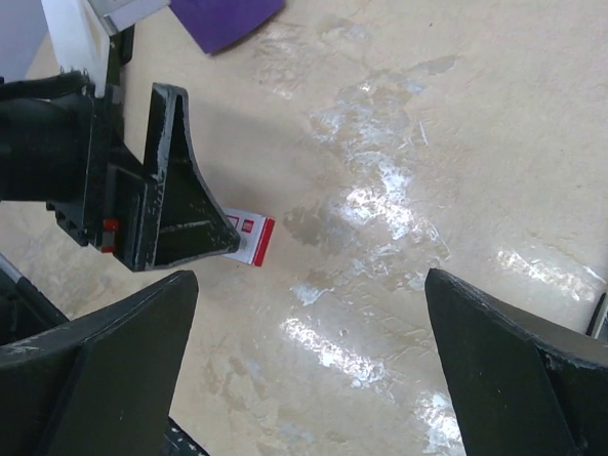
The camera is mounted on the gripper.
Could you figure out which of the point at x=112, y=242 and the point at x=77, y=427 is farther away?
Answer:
point at x=112, y=242
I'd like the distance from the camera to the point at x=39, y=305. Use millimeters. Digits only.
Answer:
426
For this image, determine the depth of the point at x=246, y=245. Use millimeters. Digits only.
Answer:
312
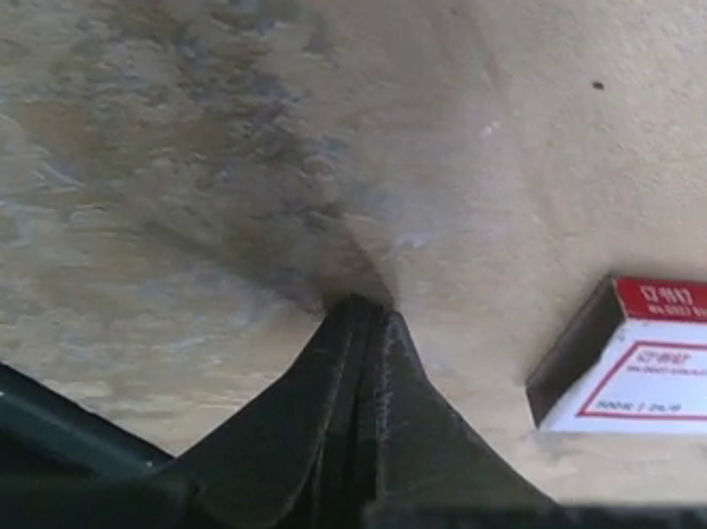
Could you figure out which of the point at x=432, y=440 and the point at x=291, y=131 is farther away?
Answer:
point at x=291, y=131
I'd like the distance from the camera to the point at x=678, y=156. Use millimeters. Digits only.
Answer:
126
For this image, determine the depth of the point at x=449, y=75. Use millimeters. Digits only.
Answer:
109
